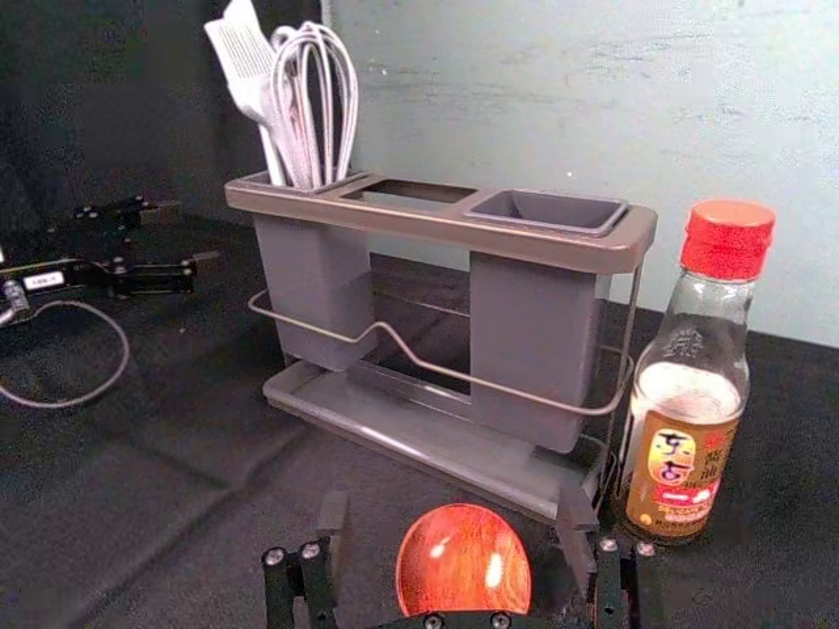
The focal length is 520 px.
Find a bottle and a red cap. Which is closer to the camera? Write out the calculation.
Bottle: pixel (691, 372), depth ≈ 21.6 cm
Red cap: pixel (729, 232), depth ≈ 18.6 cm
Compare the depths: 18.6 < 21.6
Closer to the camera: red cap
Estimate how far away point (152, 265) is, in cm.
36.5
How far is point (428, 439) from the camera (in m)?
0.330
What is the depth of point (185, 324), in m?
0.499
